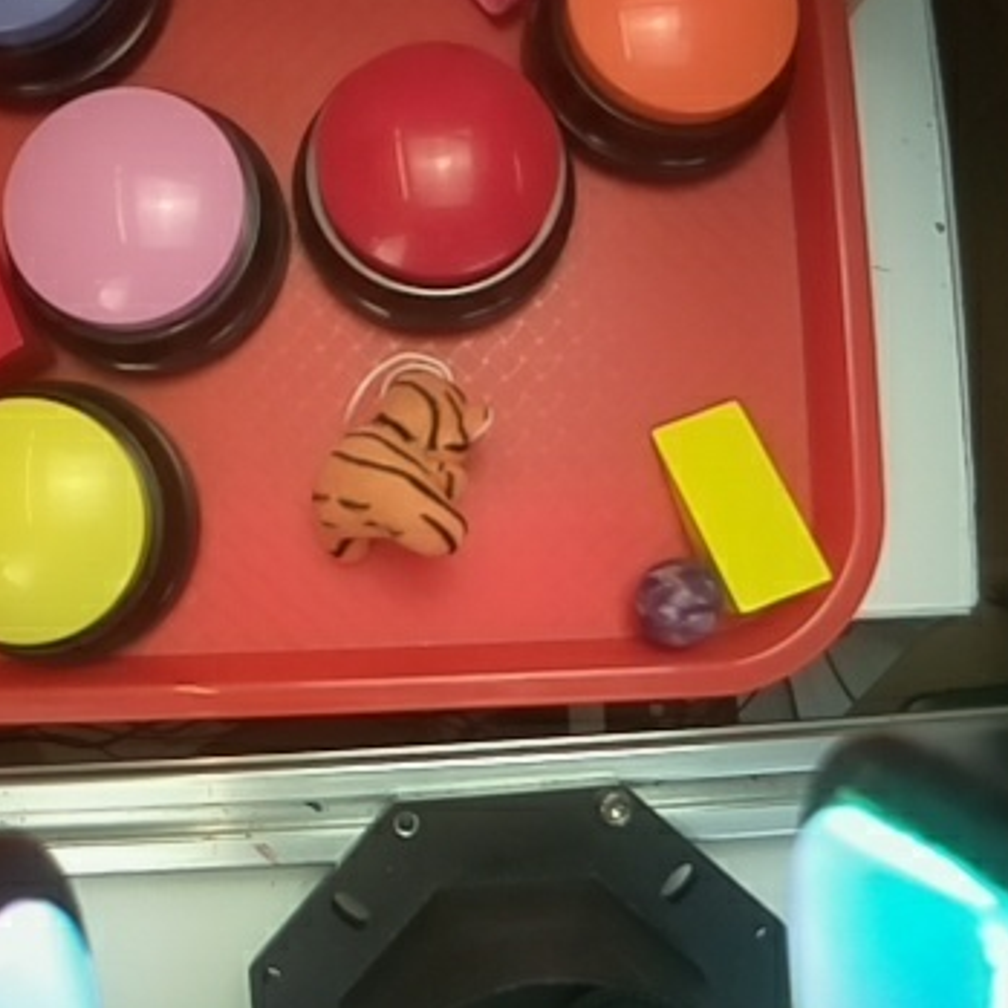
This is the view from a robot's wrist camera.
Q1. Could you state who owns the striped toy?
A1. The photo cannot tell that.

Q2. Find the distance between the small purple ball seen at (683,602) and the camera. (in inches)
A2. 11.0 in.

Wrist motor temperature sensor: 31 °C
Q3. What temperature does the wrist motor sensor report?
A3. The wrist motor sensor reports 31 °C.

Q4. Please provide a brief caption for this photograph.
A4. Colourful domed buttons, a striped toy, a yellow block and a purple ball rest on a red tray.

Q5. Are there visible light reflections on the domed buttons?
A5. Yes, bright glossy highlights.

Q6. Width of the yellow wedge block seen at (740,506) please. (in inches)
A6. 1.3 in.

